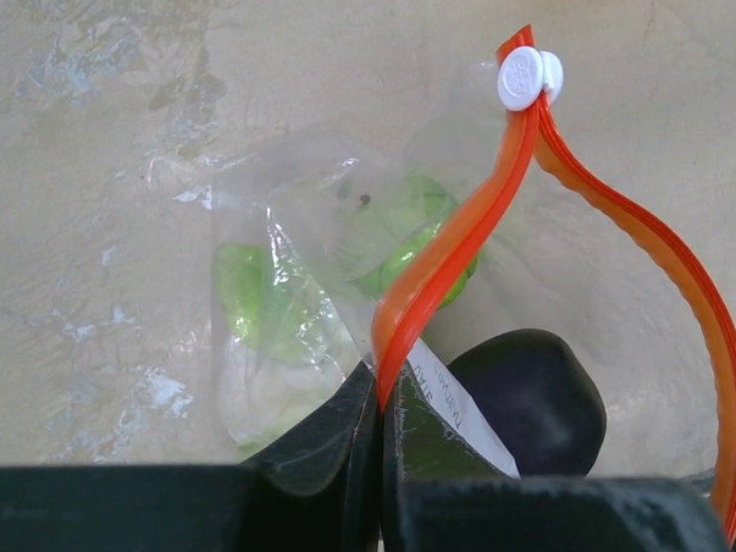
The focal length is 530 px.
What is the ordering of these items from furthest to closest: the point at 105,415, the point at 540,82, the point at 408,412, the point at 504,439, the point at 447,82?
the point at 447,82
the point at 105,415
the point at 504,439
the point at 540,82
the point at 408,412

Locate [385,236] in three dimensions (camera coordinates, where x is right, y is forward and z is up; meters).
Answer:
(0.012, 0.339, 0.025)

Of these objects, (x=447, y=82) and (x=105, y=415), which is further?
(x=447, y=82)

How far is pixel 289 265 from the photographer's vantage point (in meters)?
0.341

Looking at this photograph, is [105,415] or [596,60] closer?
[105,415]

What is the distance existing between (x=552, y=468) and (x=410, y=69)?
0.265m

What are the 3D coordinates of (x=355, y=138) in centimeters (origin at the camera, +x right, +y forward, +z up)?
(-0.7, 34.9, 9.0)

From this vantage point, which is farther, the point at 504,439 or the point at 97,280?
the point at 97,280

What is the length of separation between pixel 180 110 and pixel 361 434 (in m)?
0.313

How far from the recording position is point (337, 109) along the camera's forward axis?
35.0 cm

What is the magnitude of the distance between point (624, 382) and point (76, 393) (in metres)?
0.349

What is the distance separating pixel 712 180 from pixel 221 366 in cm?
35.8

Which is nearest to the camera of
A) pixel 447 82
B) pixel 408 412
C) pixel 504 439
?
pixel 408 412

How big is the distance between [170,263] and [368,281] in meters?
0.124

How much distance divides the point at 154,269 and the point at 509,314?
0.748ft

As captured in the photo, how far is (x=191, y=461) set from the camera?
33.0 centimetres

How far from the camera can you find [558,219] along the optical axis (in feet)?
1.141

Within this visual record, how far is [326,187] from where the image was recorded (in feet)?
1.136

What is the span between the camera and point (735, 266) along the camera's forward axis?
34.8 centimetres

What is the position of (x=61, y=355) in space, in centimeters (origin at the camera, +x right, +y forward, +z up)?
(-18.5, 33.4, -4.8)

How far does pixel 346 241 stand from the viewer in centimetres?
34.2

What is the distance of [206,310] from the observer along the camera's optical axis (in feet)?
1.109

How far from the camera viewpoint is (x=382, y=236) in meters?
0.339
